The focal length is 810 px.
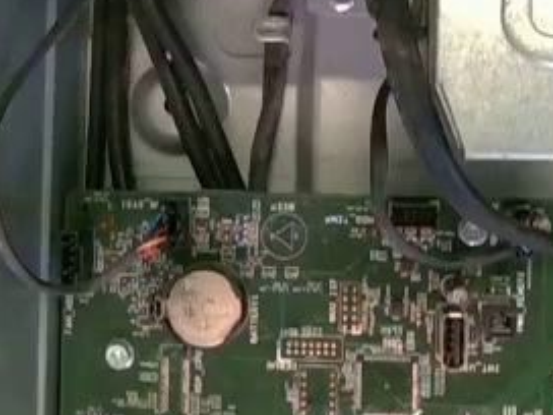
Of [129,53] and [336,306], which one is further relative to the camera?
[129,53]

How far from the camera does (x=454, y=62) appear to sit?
132mm

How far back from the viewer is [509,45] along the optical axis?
13.0 centimetres

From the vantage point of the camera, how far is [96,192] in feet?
0.737

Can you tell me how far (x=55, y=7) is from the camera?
21.4cm

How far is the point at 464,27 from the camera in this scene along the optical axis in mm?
131

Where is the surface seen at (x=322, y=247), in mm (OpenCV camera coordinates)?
(13, 10, 218)

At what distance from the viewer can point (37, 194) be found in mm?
213

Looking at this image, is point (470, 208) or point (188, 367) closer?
point (470, 208)

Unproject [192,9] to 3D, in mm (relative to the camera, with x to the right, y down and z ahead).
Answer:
(-25, -59, 238)

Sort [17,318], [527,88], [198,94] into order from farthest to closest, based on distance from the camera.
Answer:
[198,94], [17,318], [527,88]

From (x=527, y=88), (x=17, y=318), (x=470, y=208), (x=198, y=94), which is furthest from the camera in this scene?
(x=198, y=94)

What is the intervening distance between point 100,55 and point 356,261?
9.5 cm

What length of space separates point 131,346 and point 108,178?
0.049 metres

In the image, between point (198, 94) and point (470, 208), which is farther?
point (198, 94)

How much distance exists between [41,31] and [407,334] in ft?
0.408

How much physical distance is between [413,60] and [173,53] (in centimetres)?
10.2

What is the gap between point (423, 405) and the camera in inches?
8.53

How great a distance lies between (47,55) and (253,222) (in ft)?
0.228

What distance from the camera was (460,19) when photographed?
132mm

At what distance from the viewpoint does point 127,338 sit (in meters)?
0.225

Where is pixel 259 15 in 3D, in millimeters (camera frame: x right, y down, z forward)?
(-5, -56, 233)
